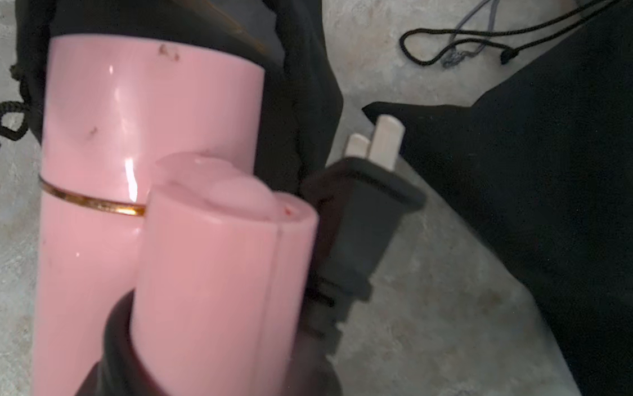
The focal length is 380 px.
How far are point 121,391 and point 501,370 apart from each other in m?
0.290

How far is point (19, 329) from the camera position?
193mm

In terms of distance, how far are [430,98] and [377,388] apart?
202 millimetres

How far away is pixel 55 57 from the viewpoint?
0.081 meters

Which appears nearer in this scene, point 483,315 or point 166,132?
point 166,132

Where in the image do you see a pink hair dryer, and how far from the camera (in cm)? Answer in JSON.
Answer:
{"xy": [144, 155], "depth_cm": 8.0}

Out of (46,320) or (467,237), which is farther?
(467,237)

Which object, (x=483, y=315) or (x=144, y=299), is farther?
(x=483, y=315)

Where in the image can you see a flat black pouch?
(301, 62)

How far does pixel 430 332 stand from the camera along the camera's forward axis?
289mm

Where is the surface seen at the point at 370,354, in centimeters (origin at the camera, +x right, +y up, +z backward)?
(2.9, -9.2, -27.1)

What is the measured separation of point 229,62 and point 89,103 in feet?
0.114

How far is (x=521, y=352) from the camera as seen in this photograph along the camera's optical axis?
30.8 centimetres

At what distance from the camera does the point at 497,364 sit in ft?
0.986

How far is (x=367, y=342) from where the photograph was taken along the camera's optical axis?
271 millimetres

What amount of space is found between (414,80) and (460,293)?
0.151 m

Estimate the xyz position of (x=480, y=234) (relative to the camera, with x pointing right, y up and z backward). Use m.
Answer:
(0.105, -0.022, -0.306)

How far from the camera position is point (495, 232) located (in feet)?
0.948

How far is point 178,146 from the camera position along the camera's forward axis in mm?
83
